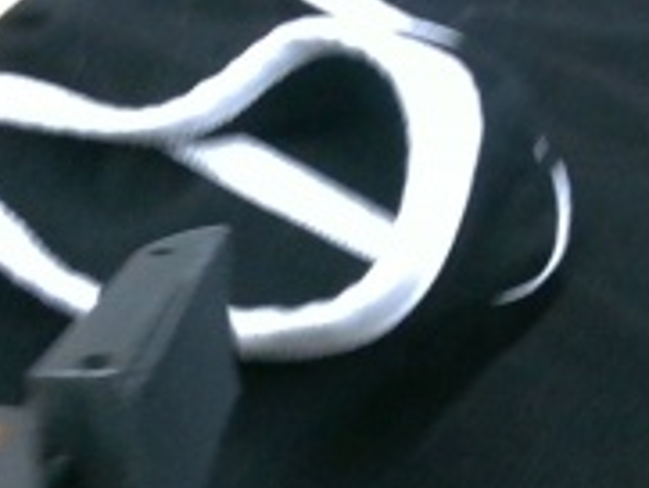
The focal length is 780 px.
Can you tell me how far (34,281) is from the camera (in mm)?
148

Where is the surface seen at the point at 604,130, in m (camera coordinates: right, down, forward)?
(0.068, -0.027, 0.183)

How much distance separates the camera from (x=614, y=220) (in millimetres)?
171

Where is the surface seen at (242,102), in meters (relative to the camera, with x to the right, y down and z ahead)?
(-0.018, -0.032, 0.177)

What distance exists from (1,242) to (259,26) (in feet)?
0.274

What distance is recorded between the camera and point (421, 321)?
0.150 metres

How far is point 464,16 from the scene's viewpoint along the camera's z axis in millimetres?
202

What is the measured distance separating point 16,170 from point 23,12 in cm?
5.0

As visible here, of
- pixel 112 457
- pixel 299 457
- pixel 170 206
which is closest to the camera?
pixel 112 457

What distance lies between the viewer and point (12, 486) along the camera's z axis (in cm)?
6.0

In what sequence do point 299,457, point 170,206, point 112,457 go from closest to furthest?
1. point 112,457
2. point 299,457
3. point 170,206

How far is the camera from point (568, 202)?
171 millimetres

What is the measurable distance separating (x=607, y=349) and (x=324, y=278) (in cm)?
5.8

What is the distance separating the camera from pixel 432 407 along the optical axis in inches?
5.73

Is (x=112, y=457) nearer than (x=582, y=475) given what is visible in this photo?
Yes

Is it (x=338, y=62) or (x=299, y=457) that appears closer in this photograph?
(x=299, y=457)

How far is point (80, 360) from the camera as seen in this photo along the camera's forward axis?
70mm

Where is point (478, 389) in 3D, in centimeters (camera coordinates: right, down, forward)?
(3.0, 2.8, 14.8)

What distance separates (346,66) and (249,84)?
0.024 m

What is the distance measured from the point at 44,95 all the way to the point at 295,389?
9.6cm

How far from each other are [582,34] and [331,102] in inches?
2.85

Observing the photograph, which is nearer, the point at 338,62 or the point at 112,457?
the point at 112,457

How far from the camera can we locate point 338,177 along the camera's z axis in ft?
0.570
